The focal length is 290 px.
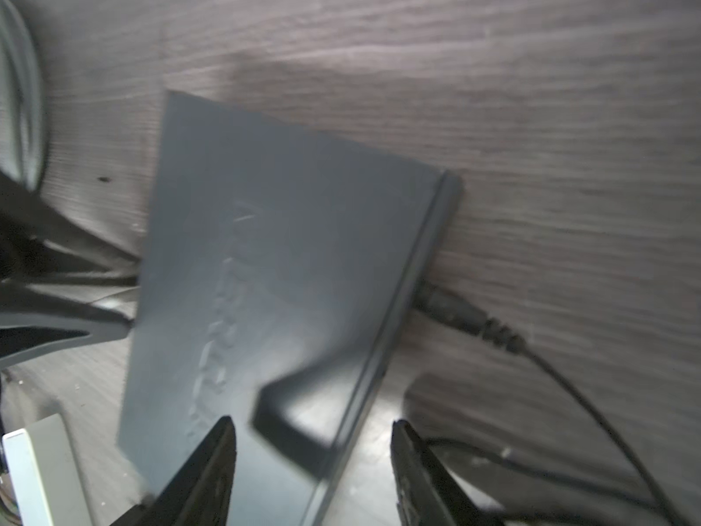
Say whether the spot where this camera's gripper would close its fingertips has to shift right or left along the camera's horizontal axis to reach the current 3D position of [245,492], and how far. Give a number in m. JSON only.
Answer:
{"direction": "left", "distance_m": 0.024}

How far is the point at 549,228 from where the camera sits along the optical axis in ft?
0.276

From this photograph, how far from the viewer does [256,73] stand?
112 mm

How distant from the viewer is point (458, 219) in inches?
3.60

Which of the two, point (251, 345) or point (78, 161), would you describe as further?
point (78, 161)

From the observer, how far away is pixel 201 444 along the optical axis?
74mm

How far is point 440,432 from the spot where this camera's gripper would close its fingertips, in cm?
4.2

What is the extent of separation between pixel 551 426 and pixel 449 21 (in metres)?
0.109

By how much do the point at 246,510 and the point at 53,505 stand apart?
0.224 m

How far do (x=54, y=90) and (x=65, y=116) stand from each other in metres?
0.021

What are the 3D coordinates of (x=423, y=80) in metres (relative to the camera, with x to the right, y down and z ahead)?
(0.021, -0.051, 0.091)

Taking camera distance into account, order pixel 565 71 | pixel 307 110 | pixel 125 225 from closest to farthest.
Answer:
pixel 565 71 → pixel 307 110 → pixel 125 225

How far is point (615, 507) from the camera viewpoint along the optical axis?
0.084 m

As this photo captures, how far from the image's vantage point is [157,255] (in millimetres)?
109

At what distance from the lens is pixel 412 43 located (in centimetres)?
9.1

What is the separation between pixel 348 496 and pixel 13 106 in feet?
1.050

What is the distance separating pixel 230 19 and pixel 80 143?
13.1 centimetres

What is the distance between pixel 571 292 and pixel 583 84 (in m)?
0.047

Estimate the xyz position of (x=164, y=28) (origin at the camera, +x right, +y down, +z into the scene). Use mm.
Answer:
(-87, -103, 128)

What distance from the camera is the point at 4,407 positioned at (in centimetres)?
26.6

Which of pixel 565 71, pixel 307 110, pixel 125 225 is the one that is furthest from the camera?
pixel 125 225

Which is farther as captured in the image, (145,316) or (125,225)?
(125,225)

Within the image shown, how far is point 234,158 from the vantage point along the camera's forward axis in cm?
9.2

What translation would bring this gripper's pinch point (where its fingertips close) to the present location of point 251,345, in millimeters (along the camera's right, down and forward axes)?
(-20, -26, 1)

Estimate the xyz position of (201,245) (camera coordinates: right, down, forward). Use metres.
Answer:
(-0.054, -0.006, 0.101)

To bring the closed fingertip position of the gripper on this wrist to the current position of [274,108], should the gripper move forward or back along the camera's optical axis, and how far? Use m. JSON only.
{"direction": "forward", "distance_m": 0.018}

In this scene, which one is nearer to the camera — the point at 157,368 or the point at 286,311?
the point at 286,311
